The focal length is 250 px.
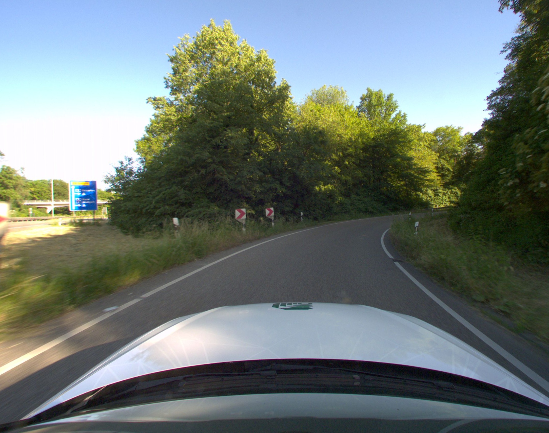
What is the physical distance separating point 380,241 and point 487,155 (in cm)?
604

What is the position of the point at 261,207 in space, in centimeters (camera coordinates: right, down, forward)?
(-98, -68, 1892)

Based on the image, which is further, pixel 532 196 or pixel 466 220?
pixel 466 220

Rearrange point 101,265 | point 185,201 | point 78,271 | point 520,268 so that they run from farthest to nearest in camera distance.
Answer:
1. point 185,201
2. point 520,268
3. point 101,265
4. point 78,271

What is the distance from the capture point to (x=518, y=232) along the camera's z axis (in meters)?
8.33

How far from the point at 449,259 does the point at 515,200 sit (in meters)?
4.97

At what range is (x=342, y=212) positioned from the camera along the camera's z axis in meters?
28.2

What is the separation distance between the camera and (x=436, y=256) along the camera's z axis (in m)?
5.40

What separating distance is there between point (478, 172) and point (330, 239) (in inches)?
304

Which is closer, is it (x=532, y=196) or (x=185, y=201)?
(x=532, y=196)

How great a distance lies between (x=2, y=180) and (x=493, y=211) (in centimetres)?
10928

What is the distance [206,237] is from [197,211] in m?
9.51

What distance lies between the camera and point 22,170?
3267 inches

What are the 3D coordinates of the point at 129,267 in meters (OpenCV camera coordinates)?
(-2.92, 1.02, 5.20)

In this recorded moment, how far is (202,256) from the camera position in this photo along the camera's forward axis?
24.3 feet

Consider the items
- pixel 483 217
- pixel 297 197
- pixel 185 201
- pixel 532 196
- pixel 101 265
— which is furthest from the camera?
pixel 297 197

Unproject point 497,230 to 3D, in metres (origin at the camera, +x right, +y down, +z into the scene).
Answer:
(9.02, 0.58, 9.40)

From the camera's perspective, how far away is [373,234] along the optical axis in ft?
47.9

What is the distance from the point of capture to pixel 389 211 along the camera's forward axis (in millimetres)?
35315

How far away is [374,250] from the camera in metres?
9.19

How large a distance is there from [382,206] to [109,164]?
34021 millimetres

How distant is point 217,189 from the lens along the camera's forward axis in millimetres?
19856

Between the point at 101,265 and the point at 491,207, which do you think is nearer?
the point at 101,265
